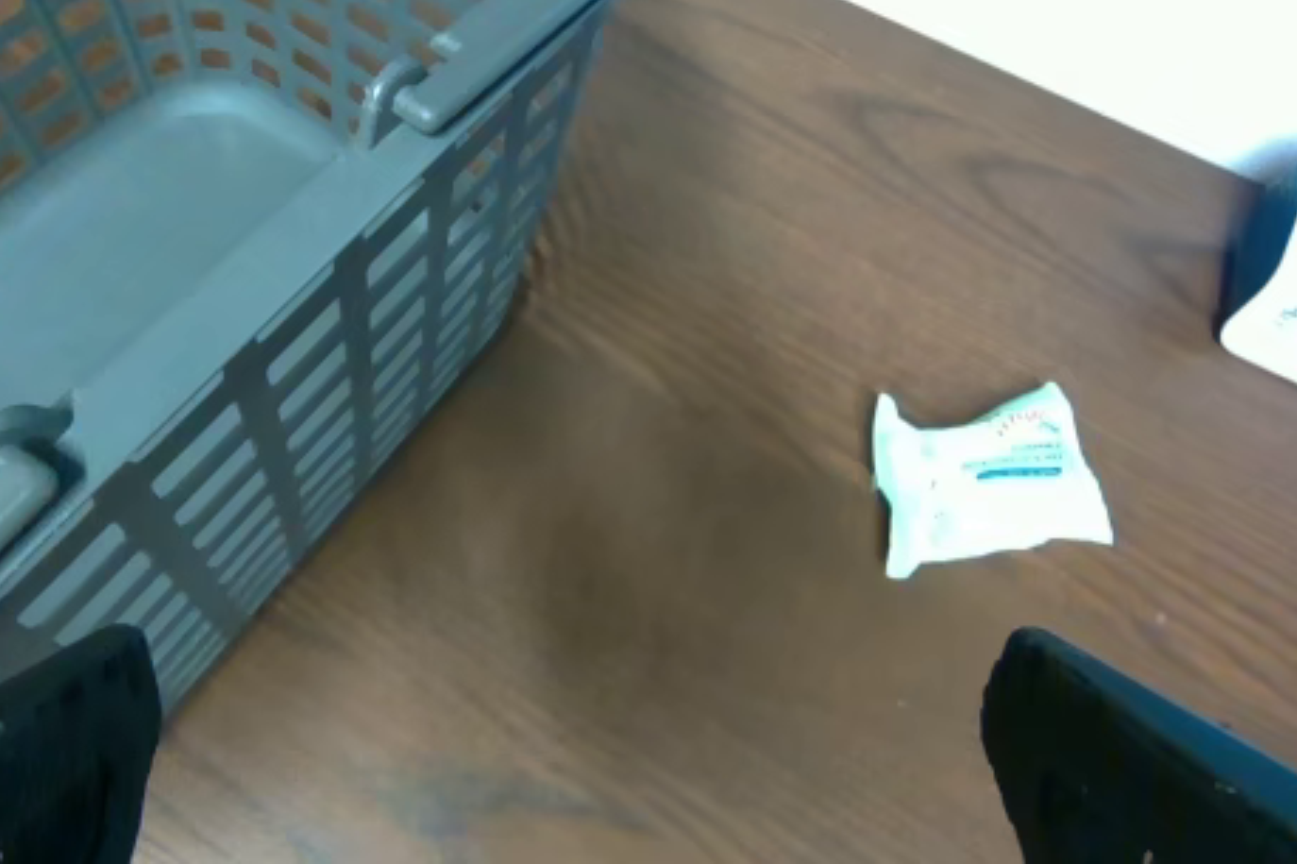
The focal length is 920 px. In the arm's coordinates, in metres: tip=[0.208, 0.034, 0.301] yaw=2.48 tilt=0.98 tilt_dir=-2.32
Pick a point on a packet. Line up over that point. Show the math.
Packet: pixel (989, 482)
Where the gripper would land: (455, 828)
Offset right in the image ≈ 0.241 m
Offset up in the image ≈ 0.146 m
Image right, in the arm's axes = (cos(yaw), sin(yaw)) = (cos(2.48), sin(2.48)) = (-0.789, 0.614)
Image up, in the arm's axes = (-sin(yaw), cos(yaw)) = (-0.614, -0.789)
Move = offset right · image right + offset up · image up = 0.241 · (-0.789, 0.614) + 0.146 · (-0.614, -0.789) = (-0.280, 0.033) m
Goal = tip + move = (0.208, 0.034) + (-0.280, 0.033) = (-0.072, 0.067) m
Distance to move = √((-0.280)² + 0.033²) = 0.282 m
Lined up to begin with (within 0.02 m)? 0.282 ≥ 0.02, so no
